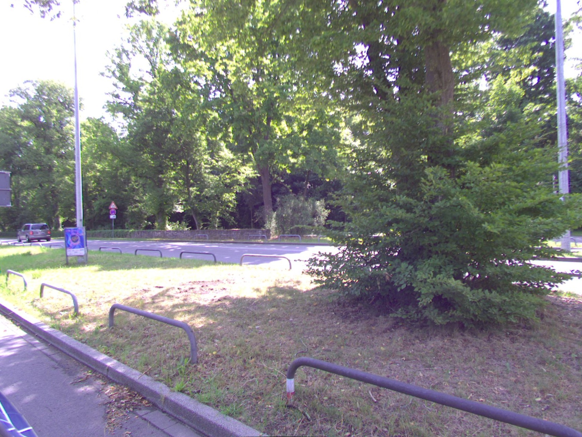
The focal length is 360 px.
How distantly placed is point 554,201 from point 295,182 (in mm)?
40721

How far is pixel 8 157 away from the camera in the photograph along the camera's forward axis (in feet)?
170

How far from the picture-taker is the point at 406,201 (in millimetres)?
4485

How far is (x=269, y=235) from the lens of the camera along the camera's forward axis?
25.4 meters

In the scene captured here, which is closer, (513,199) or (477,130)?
(513,199)

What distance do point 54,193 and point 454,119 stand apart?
59.7 metres

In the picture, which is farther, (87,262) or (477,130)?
(87,262)

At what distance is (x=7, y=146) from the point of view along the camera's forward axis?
1857 inches

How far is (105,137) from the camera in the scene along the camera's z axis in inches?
1304

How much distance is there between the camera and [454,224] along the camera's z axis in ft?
13.1

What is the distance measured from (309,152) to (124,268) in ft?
58.0

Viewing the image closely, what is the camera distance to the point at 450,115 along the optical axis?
13.6 feet

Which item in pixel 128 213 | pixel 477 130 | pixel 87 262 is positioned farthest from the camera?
pixel 128 213

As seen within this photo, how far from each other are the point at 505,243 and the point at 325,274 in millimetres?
4456

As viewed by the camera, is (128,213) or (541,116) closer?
(541,116)

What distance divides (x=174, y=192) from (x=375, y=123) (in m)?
30.1

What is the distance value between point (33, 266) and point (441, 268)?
1242 cm

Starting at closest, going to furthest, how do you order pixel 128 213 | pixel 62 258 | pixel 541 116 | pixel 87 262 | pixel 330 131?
pixel 541 116, pixel 330 131, pixel 87 262, pixel 62 258, pixel 128 213

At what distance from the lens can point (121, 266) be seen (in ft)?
36.1

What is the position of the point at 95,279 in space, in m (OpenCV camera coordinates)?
(-4.66, 1.42, 8.55)

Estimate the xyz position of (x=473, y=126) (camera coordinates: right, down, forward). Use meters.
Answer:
(2.01, -0.99, 4.04)

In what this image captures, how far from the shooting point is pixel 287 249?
18.1 m

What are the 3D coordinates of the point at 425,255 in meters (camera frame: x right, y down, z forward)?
(1.79, 0.48, 4.88)
